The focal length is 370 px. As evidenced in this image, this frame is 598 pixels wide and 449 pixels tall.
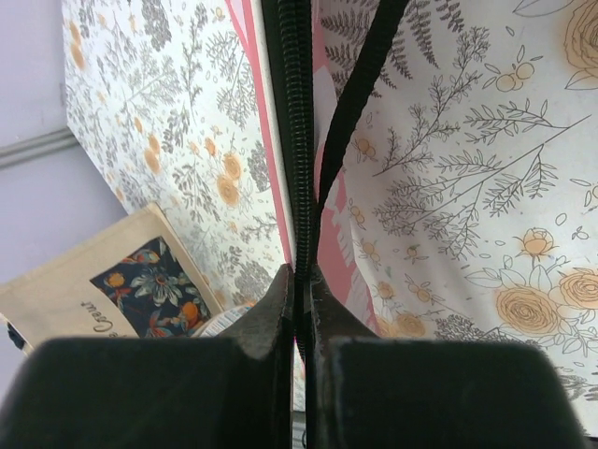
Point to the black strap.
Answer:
[360, 93]

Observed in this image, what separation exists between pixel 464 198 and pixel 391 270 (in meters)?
0.100

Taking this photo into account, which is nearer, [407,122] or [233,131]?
[407,122]

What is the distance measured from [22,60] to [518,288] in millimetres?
728

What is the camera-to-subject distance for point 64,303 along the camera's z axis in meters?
0.482

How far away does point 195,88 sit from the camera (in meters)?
0.390

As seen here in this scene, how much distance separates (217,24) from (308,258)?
11.14 inches

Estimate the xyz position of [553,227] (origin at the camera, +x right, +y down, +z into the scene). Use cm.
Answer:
(14.9, 0.0, 21.5)

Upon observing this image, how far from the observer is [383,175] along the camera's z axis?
0.280 m

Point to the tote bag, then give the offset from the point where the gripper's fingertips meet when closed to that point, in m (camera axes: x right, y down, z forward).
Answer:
[92,298], offset (-0.288, 0.078, 0.352)

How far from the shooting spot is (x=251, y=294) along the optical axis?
1.727 ft

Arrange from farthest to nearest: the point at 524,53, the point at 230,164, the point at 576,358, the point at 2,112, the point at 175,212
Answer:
the point at 2,112 → the point at 175,212 → the point at 230,164 → the point at 576,358 → the point at 524,53

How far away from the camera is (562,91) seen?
0.599 ft

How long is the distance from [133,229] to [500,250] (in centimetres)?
53.1

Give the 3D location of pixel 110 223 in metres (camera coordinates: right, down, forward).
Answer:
(-0.407, -0.011, 0.772)

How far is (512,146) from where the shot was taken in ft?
0.689

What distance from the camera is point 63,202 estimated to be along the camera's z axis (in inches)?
29.17

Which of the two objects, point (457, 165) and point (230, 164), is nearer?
point (457, 165)

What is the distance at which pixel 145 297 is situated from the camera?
53.6 centimetres
